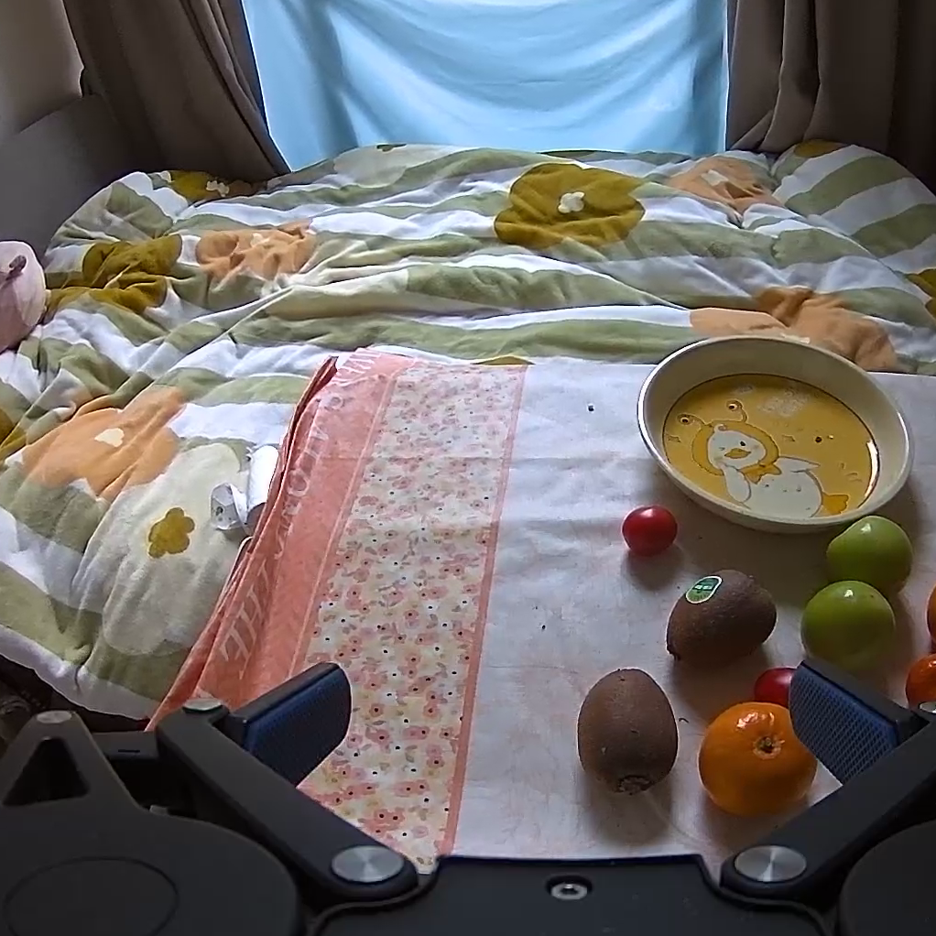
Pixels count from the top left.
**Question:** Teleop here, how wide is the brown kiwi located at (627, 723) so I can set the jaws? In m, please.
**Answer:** about 0.049 meters

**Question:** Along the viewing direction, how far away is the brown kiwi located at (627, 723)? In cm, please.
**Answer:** about 32.0 centimeters

